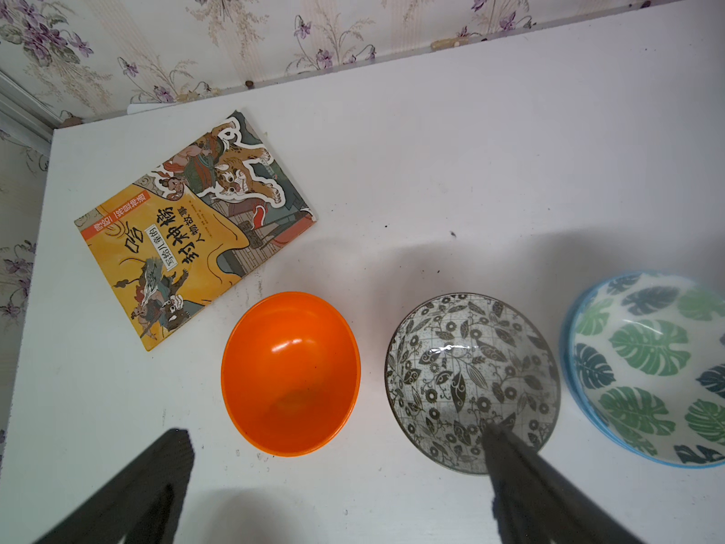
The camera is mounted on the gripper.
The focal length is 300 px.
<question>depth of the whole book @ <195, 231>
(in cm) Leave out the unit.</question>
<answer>33.7</answer>
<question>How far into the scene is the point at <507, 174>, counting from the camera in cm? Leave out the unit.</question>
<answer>34.3</answer>
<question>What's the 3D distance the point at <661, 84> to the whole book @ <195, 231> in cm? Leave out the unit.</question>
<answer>53.7</answer>
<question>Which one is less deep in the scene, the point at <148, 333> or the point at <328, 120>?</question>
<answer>point at <148, 333></answer>
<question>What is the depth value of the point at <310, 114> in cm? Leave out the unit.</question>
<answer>37.7</answer>
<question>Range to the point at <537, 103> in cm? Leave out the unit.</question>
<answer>36.1</answer>
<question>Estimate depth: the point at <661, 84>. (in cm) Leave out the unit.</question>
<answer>35.8</answer>
